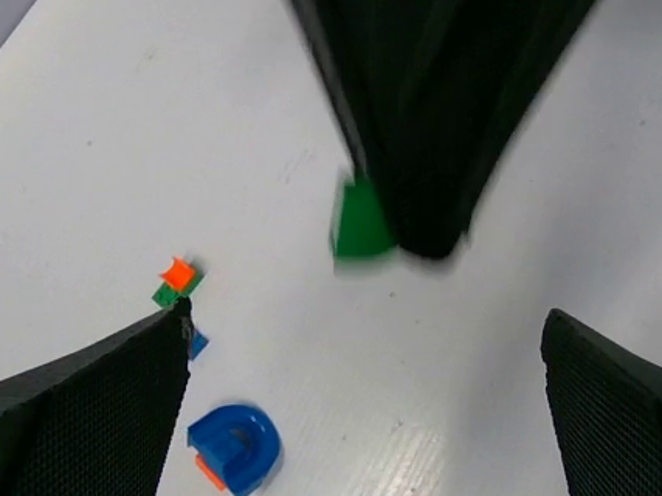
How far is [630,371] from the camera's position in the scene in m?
0.098

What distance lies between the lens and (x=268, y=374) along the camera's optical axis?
37.7 centimetres

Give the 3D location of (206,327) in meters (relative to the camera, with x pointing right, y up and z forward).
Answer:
(-0.079, -0.051, 0.400)

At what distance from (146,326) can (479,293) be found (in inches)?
10.04

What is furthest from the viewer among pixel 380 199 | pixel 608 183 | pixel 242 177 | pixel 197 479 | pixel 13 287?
pixel 13 287

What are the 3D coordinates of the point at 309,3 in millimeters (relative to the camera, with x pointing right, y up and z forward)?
(-4, 45, 111)

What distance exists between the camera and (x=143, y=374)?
4.91 inches

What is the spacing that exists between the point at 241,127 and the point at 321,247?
114 mm

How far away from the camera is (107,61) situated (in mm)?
501

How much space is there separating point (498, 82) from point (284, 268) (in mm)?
285

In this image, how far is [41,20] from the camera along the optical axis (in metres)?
0.540

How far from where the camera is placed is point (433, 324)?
1.164ft

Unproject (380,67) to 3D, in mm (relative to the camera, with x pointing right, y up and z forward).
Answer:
(10, 37, 122)

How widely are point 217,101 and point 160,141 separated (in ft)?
0.169

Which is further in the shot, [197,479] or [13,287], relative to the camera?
[13,287]

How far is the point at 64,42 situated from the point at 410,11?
1.591ft

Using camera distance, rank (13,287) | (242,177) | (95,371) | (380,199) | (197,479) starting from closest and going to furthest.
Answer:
(95,371) < (380,199) < (197,479) < (242,177) < (13,287)

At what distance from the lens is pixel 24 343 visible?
1.444ft

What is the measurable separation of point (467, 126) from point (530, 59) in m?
0.018

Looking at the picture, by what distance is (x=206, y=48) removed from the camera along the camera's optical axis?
1.554 ft

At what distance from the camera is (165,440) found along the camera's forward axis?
137 millimetres

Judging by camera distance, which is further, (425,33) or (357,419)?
(357,419)

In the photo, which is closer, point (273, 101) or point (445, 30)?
point (445, 30)
